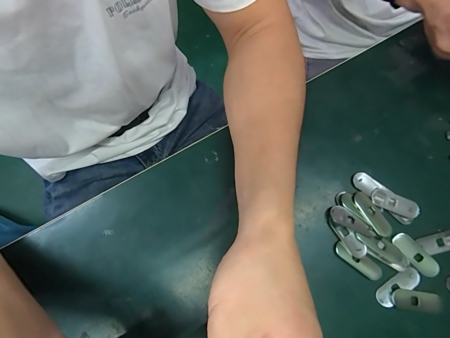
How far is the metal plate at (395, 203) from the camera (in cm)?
27.4
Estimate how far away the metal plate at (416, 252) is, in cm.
26.4
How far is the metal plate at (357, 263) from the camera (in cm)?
26.2
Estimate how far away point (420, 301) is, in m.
0.252
